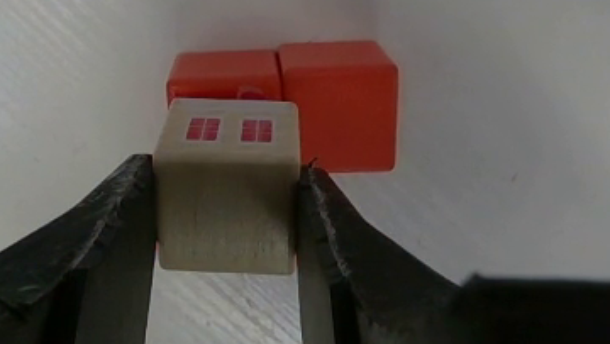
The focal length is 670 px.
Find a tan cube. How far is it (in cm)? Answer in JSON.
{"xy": [226, 160], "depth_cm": 13.6}
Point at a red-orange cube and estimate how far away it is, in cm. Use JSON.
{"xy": [343, 83], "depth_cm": 17.1}
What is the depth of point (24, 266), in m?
0.085
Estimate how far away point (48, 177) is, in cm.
20.9
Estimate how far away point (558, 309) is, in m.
0.033
